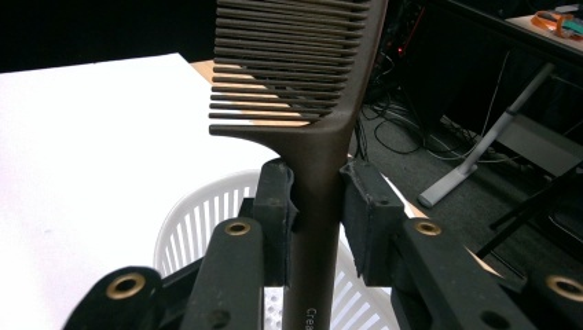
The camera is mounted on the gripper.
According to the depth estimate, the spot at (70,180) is 266 millimeters from the camera.
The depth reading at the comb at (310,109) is 82 millimeters.
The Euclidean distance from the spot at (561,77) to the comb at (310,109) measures 1465 millimeters.
